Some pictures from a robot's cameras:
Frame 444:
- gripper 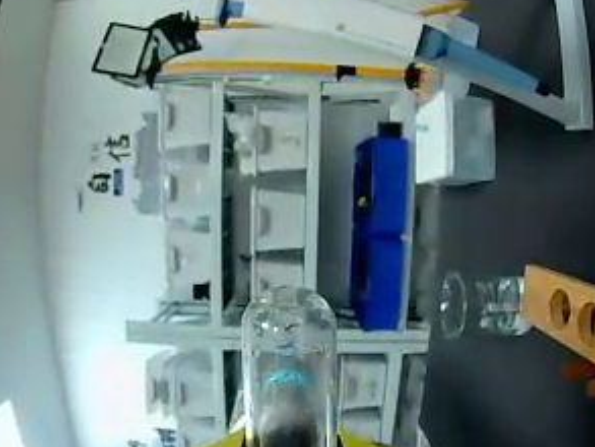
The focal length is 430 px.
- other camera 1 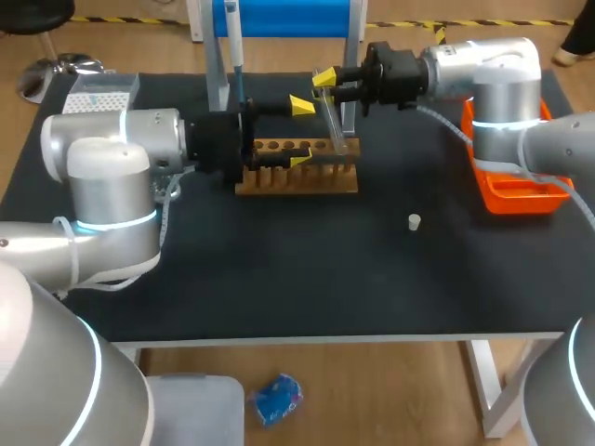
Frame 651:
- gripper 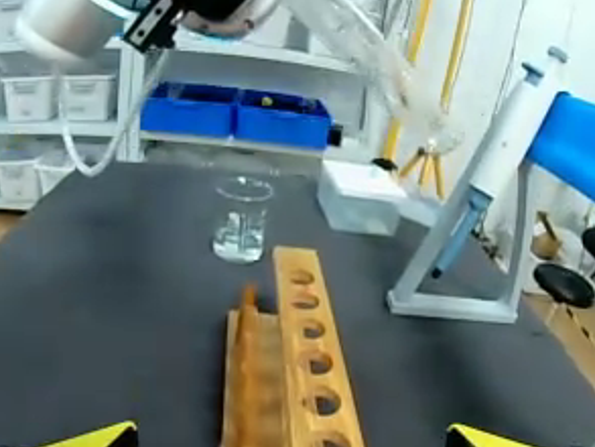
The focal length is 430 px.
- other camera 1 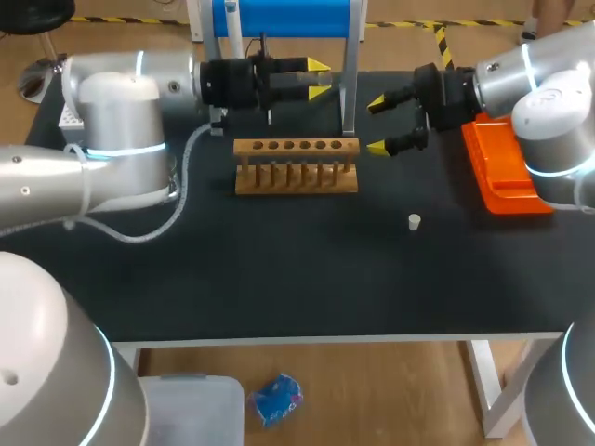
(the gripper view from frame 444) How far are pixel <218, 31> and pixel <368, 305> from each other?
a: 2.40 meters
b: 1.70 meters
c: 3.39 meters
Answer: b: 1.70 meters
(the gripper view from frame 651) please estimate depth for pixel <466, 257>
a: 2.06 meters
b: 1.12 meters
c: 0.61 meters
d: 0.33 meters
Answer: c: 0.61 meters
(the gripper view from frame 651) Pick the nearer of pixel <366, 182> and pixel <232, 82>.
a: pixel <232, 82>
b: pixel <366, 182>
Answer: b: pixel <366, 182>
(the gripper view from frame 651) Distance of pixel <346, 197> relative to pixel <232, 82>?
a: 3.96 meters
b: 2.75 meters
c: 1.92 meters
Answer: c: 1.92 meters
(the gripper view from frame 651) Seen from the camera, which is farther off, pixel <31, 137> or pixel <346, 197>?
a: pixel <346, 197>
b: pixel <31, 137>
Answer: b: pixel <31, 137>
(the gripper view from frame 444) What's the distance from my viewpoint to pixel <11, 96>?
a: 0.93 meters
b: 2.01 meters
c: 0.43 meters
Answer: b: 2.01 meters
